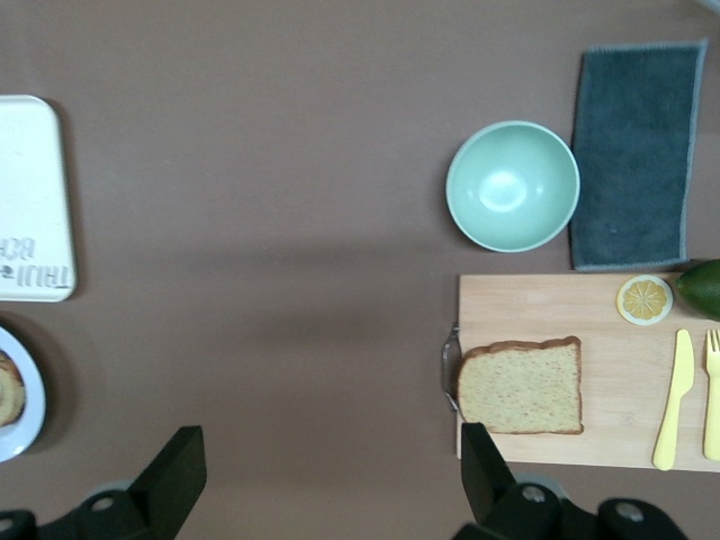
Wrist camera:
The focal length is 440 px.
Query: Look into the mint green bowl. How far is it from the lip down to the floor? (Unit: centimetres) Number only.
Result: 4.0
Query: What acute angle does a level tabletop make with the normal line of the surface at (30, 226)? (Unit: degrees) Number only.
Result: 89
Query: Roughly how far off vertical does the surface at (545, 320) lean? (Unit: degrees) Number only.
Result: 89
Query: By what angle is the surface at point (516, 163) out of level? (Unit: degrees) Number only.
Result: 23
